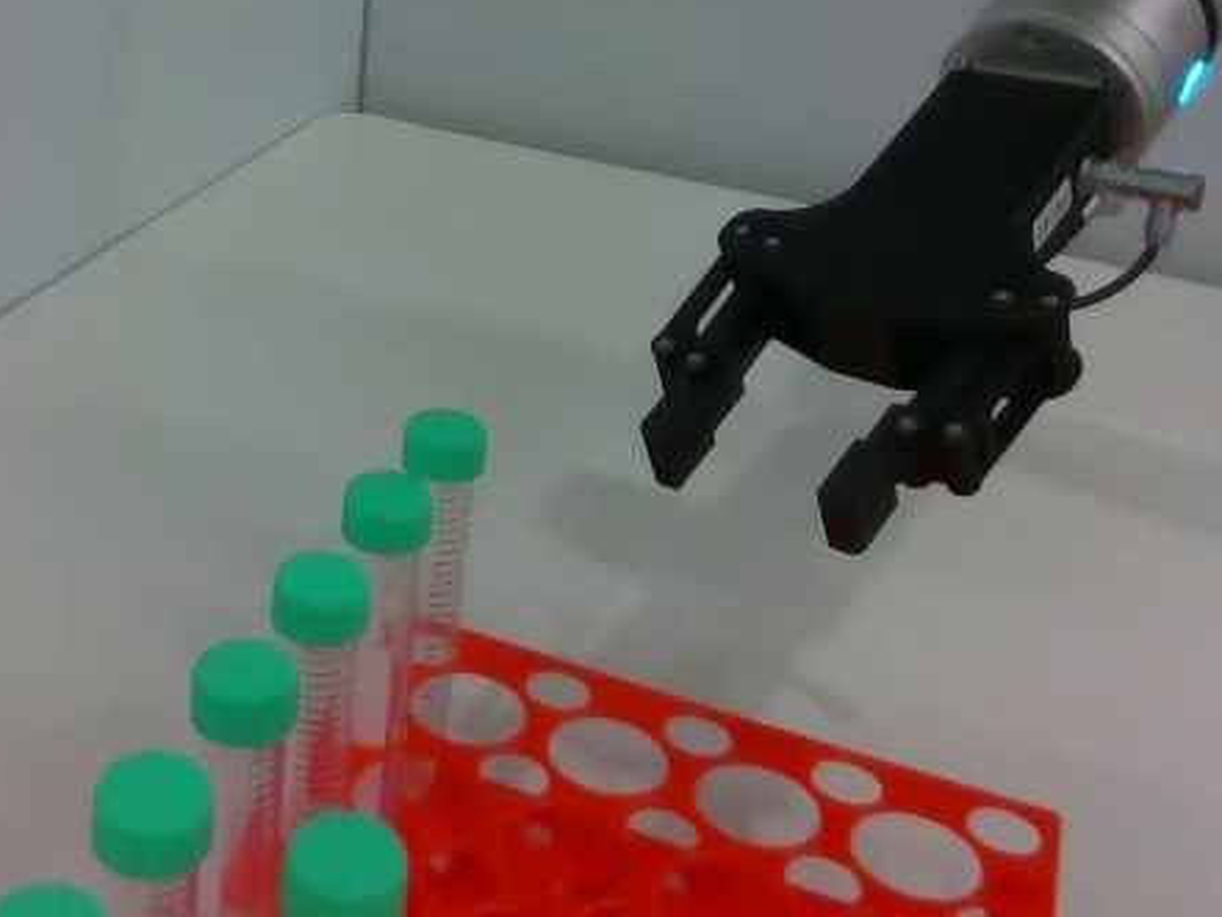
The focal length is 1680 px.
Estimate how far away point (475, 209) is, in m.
0.866
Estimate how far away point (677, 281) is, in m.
0.805
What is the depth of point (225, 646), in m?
0.326
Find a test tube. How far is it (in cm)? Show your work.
Location: (153, 793)
Endpoints: (92, 833), (211, 833)
Size in the image = 211 − 92 = 119 px
True size ≈ 2.0 cm
Distance from the camera = focal length × true size ÷ size in the image = 1680 × 2.0 ÷ 119 = 28.2 cm
